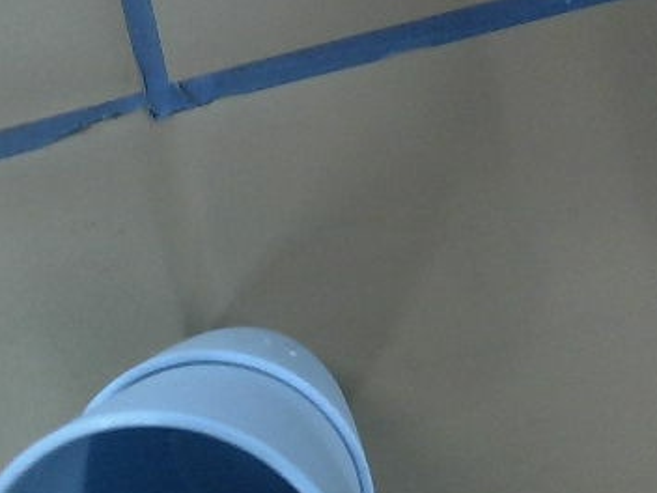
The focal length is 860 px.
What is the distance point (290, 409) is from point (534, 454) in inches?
5.74

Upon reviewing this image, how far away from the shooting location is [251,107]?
0.986 ft

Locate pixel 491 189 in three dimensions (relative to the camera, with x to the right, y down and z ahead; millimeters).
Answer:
(56, -19, 300)

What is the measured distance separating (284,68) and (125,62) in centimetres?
5.5

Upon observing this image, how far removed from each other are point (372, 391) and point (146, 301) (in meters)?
0.087

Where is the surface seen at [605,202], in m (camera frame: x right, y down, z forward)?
(0.095, -0.015, 0.298)

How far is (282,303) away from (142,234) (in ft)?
0.181

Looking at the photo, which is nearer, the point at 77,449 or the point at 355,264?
the point at 77,449

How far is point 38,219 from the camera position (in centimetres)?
30.6

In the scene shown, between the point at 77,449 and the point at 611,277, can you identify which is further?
the point at 611,277

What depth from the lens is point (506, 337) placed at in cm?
30.3

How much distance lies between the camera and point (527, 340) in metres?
0.303

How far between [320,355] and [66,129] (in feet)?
0.392

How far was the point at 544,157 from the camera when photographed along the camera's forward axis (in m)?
0.298

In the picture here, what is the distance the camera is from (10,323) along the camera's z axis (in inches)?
12.17

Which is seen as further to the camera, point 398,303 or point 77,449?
point 398,303

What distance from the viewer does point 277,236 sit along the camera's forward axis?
0.303 m

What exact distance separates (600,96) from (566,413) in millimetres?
110

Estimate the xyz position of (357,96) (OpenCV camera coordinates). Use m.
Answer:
(0.010, -0.051, 0.299)

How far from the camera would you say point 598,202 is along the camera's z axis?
11.76 inches

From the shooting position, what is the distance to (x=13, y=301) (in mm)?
308
